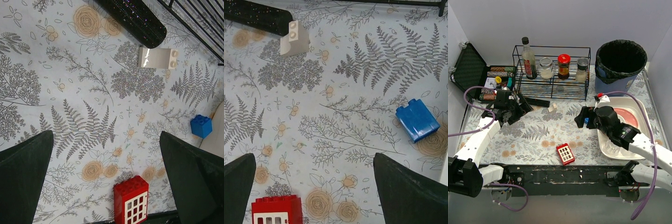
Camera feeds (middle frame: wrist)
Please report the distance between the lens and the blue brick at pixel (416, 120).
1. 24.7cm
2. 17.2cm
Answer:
1
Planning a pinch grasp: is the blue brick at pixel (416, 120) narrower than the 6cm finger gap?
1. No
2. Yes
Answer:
2
